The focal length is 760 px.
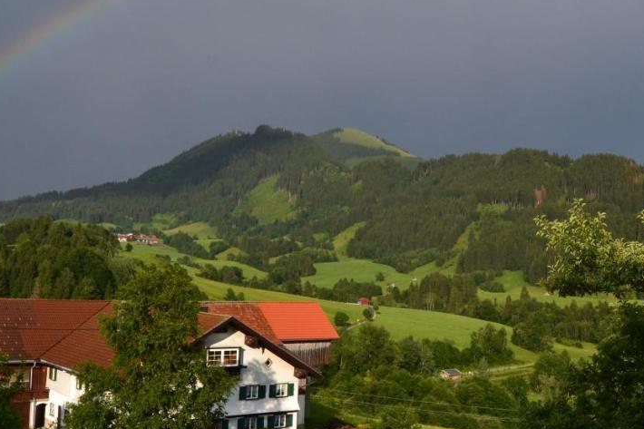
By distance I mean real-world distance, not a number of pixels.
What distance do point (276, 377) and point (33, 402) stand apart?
16.9 meters

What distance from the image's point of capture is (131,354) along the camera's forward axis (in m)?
36.3

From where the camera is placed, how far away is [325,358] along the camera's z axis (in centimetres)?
7123

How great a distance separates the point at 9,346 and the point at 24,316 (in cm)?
493

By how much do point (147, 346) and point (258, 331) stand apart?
58.0 feet

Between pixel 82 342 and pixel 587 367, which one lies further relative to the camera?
pixel 82 342

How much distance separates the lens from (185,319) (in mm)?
37313

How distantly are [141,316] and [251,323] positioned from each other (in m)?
25.5

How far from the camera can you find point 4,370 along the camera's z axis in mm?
38488

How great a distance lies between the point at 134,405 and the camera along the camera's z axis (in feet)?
115

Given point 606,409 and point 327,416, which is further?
point 327,416

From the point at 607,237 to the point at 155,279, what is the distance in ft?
77.7

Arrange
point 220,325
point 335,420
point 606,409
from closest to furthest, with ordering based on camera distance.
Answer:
point 606,409 → point 220,325 → point 335,420

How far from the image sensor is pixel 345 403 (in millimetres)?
80247

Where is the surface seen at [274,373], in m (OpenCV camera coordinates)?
(-3.17, 10.86, 53.62)

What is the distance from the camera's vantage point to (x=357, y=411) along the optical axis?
77183 mm

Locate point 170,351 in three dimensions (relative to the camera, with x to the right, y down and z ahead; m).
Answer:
(-6.89, 6.25, 36.26)

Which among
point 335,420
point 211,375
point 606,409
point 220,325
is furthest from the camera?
point 335,420

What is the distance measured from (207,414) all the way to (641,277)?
77.1 feet

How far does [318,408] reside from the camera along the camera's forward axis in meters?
72.6

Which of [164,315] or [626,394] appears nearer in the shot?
[626,394]

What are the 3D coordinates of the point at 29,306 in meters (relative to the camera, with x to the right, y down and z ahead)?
(-22.53, 7.04, 62.24)

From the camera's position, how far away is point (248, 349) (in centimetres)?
5295
